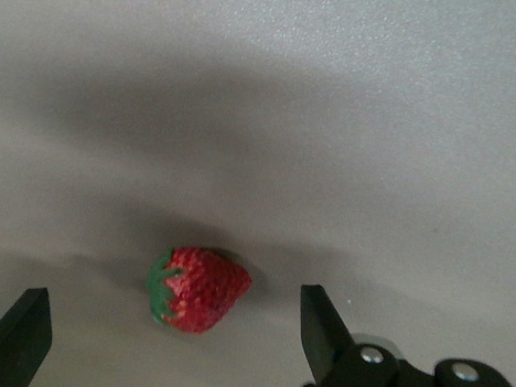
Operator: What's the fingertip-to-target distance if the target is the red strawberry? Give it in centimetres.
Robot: The distance from the fingertips to the red strawberry is 1.2 centimeters.
